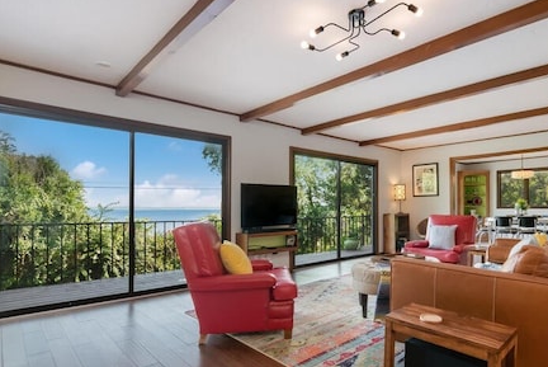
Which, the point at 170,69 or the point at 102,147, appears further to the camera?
the point at 102,147

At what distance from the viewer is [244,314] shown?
2.69 metres

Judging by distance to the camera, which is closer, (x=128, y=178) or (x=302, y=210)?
(x=128, y=178)

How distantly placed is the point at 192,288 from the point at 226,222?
2.25m

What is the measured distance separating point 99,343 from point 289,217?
3.30 metres

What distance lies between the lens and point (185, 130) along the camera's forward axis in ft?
15.3

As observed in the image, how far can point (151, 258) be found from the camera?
520cm

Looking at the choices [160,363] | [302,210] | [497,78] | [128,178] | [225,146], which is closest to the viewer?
[160,363]

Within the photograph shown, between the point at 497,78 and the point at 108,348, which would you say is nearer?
the point at 108,348

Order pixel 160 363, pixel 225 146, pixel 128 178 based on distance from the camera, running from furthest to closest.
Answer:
pixel 225 146
pixel 128 178
pixel 160 363

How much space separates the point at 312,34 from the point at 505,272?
2.16 m

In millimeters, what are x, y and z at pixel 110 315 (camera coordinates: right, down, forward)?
(-1655, 1371, 3476)

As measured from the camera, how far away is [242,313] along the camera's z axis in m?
2.69

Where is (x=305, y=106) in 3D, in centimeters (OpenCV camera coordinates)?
(47, -108, 471)

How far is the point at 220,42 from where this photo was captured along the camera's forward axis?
2.99m

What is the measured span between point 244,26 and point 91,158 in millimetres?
2901

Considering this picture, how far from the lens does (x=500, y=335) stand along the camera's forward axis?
54.0 inches

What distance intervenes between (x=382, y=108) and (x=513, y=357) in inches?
151

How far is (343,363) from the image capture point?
223cm

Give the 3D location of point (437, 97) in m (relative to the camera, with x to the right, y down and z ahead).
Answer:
(2.07, -1.08, 4.05)

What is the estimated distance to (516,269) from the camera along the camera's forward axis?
5.66 feet

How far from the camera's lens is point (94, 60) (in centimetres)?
343

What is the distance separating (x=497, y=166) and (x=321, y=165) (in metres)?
5.97
